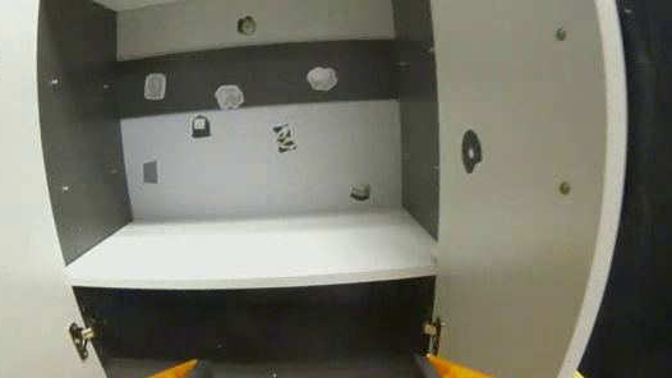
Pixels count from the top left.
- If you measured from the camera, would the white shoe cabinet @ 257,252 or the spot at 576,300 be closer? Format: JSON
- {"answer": "spot at 576,300"}
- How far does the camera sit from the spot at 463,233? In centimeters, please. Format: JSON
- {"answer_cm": 39.1}
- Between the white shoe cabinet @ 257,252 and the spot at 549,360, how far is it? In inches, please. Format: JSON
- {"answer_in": 16.1}
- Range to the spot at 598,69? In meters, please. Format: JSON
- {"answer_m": 0.170}
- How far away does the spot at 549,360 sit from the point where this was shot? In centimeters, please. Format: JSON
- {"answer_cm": 22.4}
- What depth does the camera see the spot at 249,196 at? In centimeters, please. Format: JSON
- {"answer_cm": 75.0}
